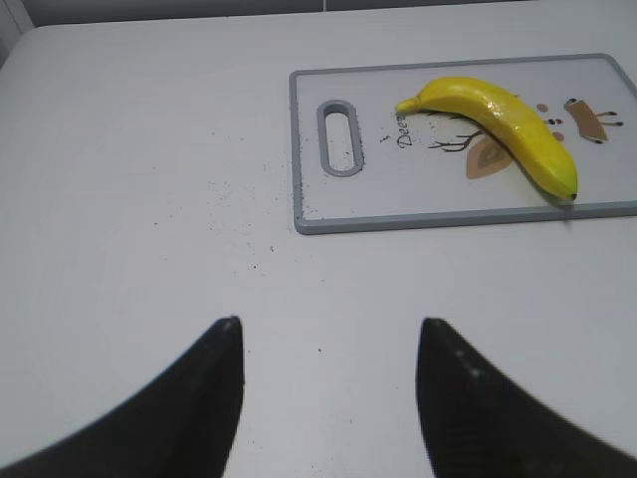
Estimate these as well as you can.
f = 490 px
Operator: The banana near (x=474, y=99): lateral and vertical shift needed to align the TCP? A rough figure will do. Answer in a sentence.
Robot: The move is 143 mm to the right and 21 mm up.
Operator: Going 780 mm along the direction the fingers point: short of the banana still? Reply YES or NO.
Robot: NO
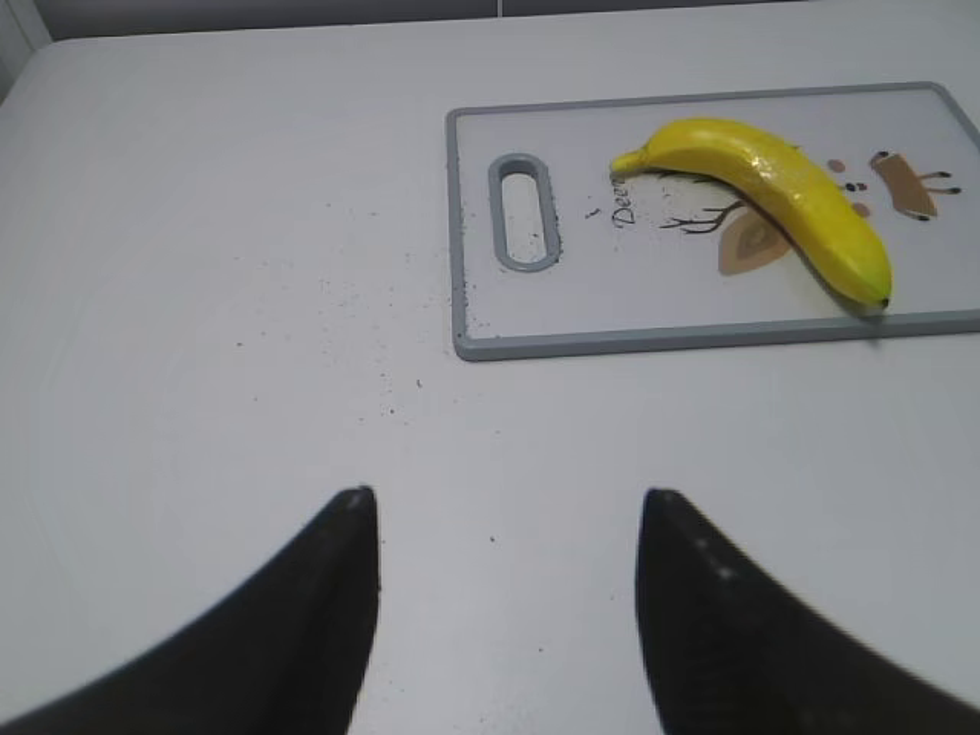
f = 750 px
Operator: The banana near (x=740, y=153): lateral and vertical shift needed to align the TCP? A rough figure will do. Answer in a sentence.
Robot: The move is 148 mm to the right and 20 mm up.
Operator: Going 900 mm along the direction the fingers point: short of the banana still? Reply YES or NO.
Robot: NO
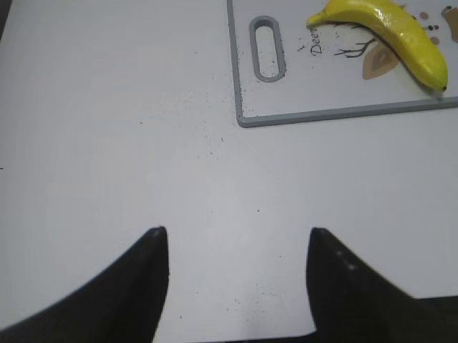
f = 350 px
Operator: The banana: lateral and vertical shift needed to align the TCP? A rough figure will do. Answer in a sentence.
Robot: The move is 181 mm to the right and 88 mm up.
Operator: Going 200 mm along the direction the fingers point: short of the banana still? Reply YES or NO.
Robot: YES
